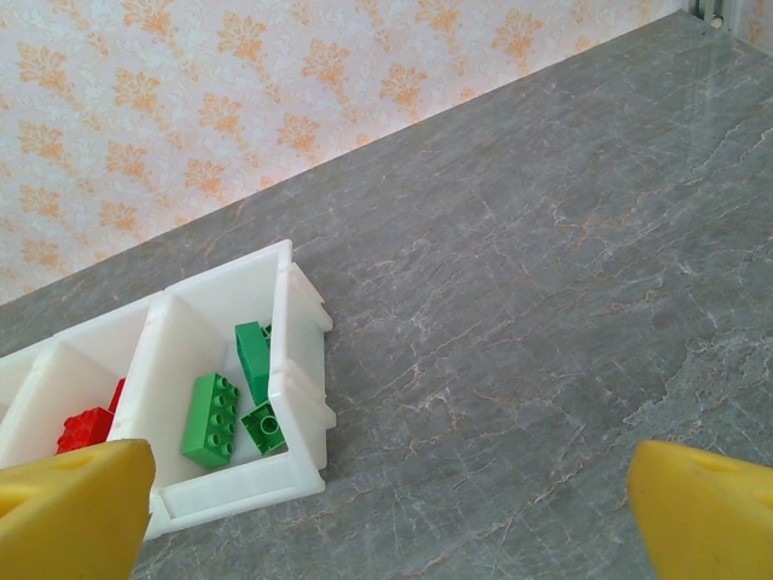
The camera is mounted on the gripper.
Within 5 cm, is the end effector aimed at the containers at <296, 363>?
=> No
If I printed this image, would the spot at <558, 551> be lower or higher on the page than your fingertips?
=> The spot at <558, 551> is lower in the image.
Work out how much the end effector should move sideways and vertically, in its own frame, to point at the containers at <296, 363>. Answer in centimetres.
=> It's 6.3 cm left and 11.0 cm down in the gripper's frame.
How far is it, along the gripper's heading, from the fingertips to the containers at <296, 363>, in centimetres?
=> The containers at <296, 363> is 19.0 cm ahead.
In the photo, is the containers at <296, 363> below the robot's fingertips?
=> No.
